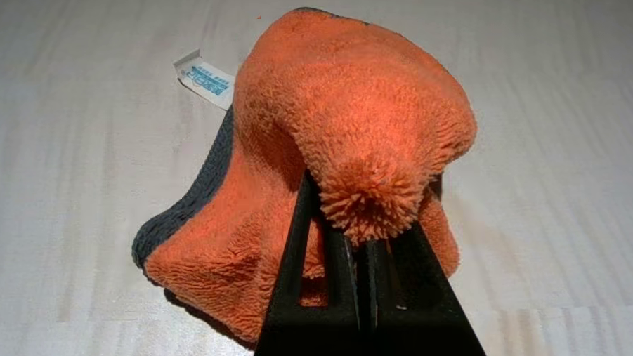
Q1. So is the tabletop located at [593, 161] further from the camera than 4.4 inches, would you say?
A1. Yes.

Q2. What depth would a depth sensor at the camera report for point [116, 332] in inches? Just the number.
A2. 6.9

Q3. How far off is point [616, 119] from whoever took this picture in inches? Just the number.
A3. 9.6

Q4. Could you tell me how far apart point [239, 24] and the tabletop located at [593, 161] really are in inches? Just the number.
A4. 8.0

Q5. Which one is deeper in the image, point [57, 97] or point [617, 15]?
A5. point [617, 15]

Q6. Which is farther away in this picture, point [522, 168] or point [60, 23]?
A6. point [60, 23]

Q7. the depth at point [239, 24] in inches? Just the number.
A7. 10.4

